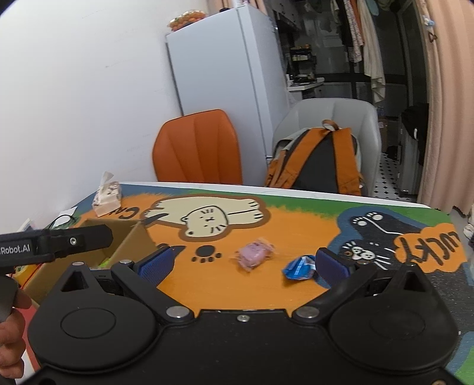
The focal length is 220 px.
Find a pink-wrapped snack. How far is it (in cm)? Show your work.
Position in the image: (254, 255)
Opposite edges: (248, 243), (261, 264)
Size in pixels = sqrt((261 - 248)**2 + (264 - 243)**2) = 25 px
Physical size ~ 3.8 cm
Distance = focal length * physical size / size in pixels = 220 * 3.8 / 25 = 33.4 cm
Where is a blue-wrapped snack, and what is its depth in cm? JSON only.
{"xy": [298, 268], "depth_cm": 27.6}
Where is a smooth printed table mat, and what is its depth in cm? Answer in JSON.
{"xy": [296, 225], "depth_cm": 40.0}
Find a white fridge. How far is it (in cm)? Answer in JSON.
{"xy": [222, 77], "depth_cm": 103.5}
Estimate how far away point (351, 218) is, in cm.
38.2
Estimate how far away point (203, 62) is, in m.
1.024
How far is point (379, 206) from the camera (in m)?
0.389
